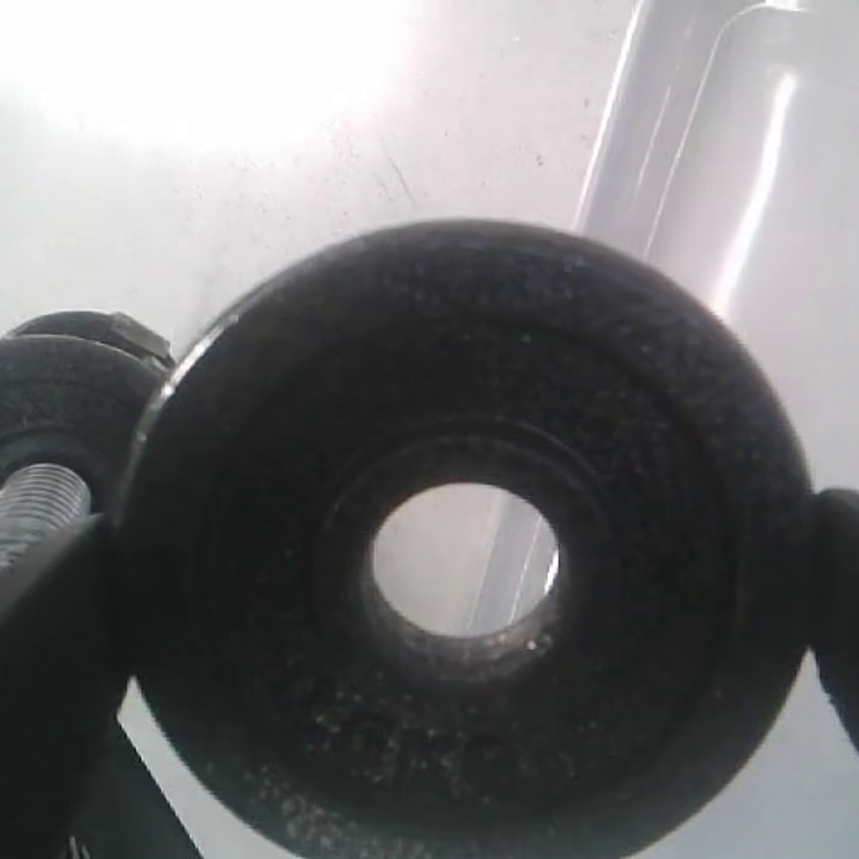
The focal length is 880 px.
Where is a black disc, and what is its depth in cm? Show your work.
Position in the image: (516, 358)
Endpoints: (120, 541), (802, 541)
Size in the image = 802 - 120 = 682 px
True size: about 8.0 cm
Depth = focal length * true size / size in the image = 880 * 8.0 / 682 = 10.3 cm
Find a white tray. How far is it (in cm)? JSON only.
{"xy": [807, 160], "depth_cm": 21.2}
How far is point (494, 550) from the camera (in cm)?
28.0
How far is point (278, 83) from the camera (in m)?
0.376
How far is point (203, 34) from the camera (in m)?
0.421
